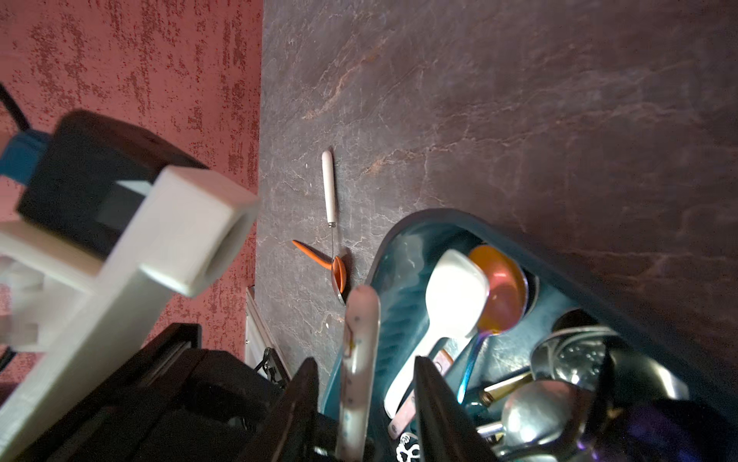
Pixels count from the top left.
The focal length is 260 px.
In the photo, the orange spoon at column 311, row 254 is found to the left of the gripper.
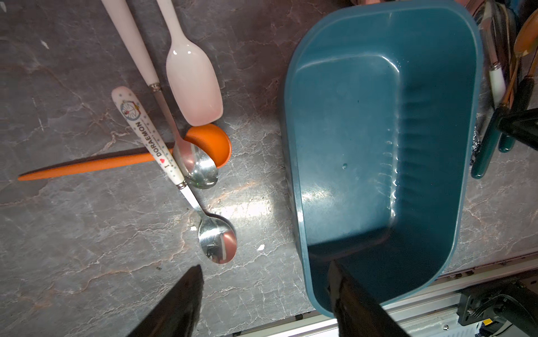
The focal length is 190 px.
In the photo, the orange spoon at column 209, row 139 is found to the left of the gripper.
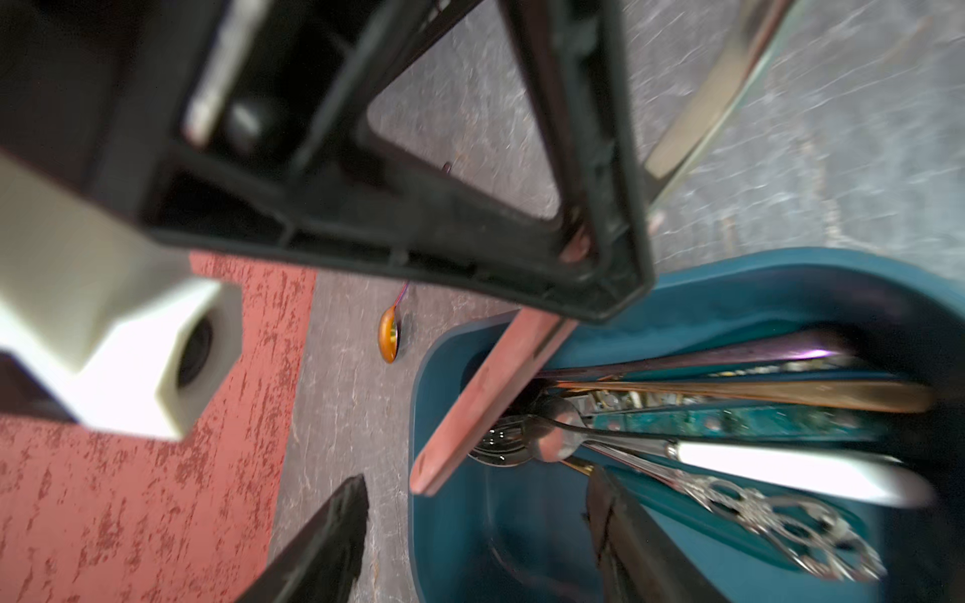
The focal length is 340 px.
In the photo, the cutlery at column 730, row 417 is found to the right of the gripper.
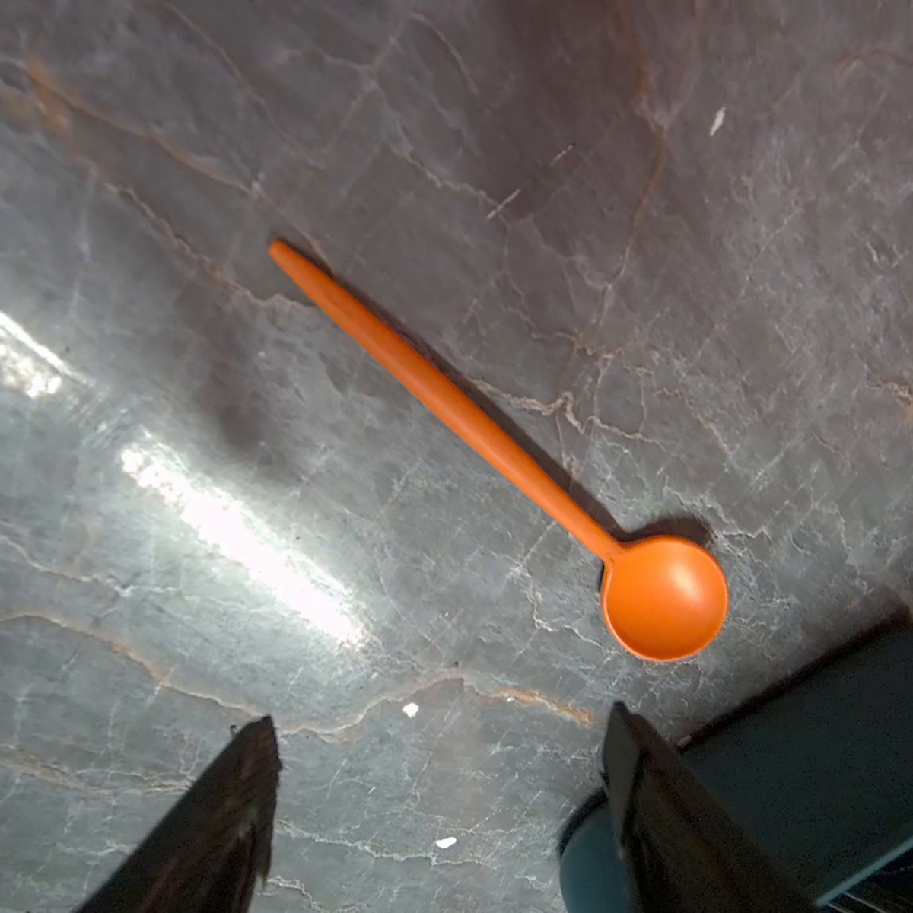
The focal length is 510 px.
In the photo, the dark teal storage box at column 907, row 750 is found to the right of the gripper.
